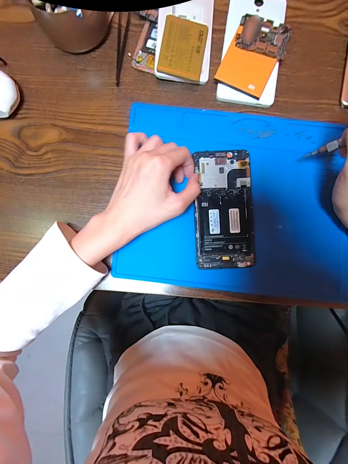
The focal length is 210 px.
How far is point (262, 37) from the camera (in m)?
0.27
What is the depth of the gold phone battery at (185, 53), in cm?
26.7
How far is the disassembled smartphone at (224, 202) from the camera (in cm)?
26.3
